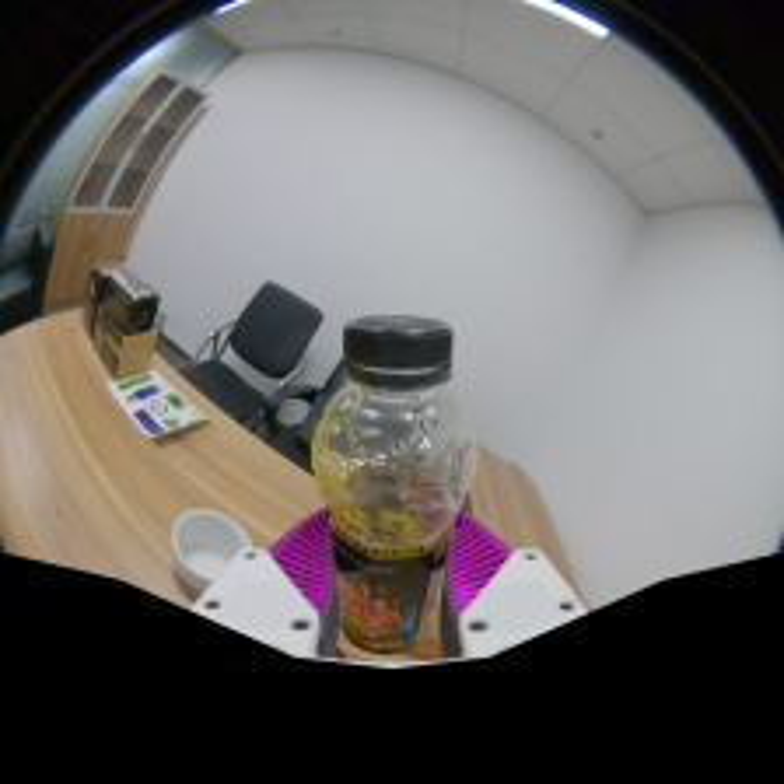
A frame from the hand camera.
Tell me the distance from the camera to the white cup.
Maybe 10.9 inches.
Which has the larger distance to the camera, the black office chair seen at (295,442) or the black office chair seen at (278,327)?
The black office chair seen at (278,327) is the farther one.
